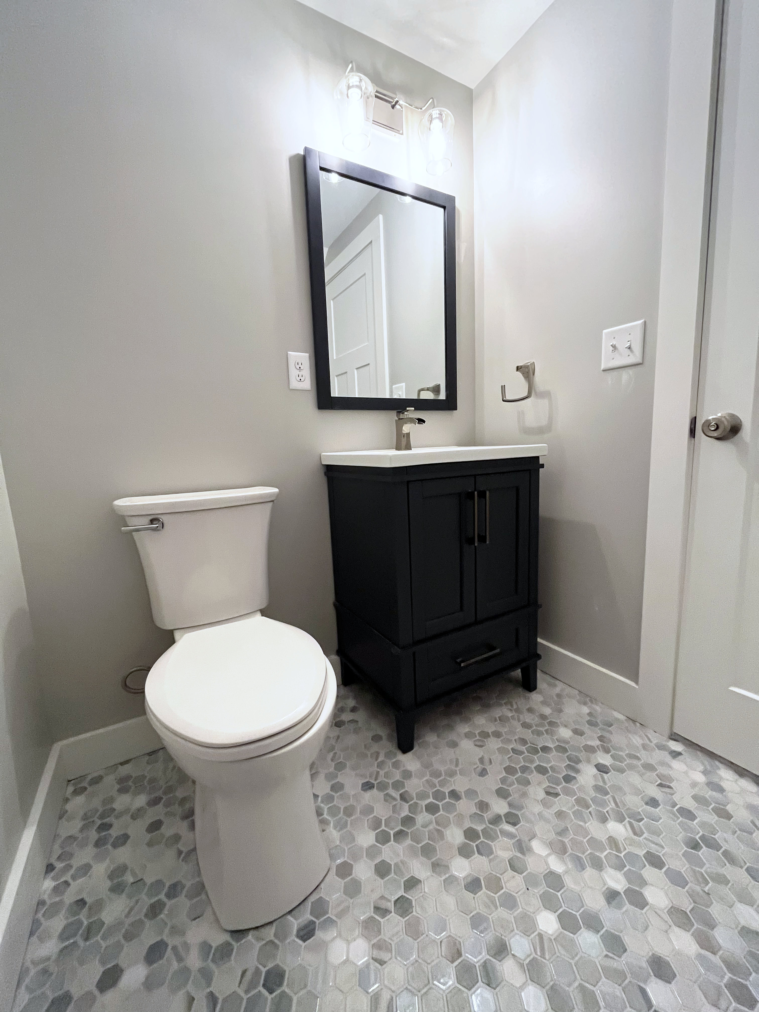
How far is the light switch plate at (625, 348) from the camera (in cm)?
109.5
